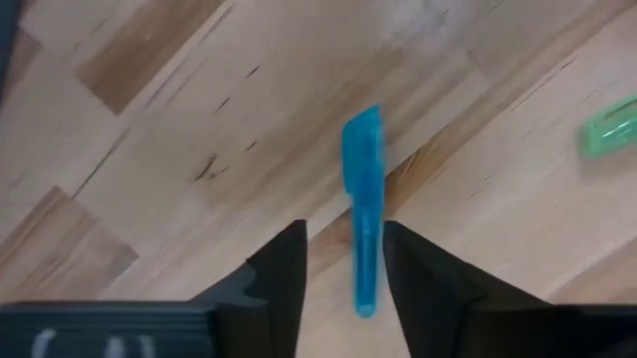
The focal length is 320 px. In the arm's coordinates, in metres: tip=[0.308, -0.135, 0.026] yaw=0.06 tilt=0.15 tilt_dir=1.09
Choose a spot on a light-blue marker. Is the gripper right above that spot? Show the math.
Light-blue marker: at (363, 189)
Spot straight below the gripper: (340, 213)
Gap right in the picture ≈ 0.008 m
Gap up in the picture ≈ 0.012 m
Picture right, in the arm's axes = (cos(yaw), sin(yaw)) = (cos(0.06), sin(0.06)) = (0.998, 0.060)
Picture up, in the arm's axes = (-sin(yaw), cos(yaw)) = (-0.060, 0.998)
Move = gap right * picture right + gap up * picture up = 0.008 * (0.998, 0.060) + 0.012 * (-0.060, 0.998) = (0.007, 0.012) m
New position = tip + move = (0.308, -0.135) + (0.007, 0.012) = (0.315, -0.123) m
Length of the move = sqrt(0.007^2 + 0.012^2) = 0.014 m
Lined up (within 0.02 m)? 0.014 < 0.02, so yes
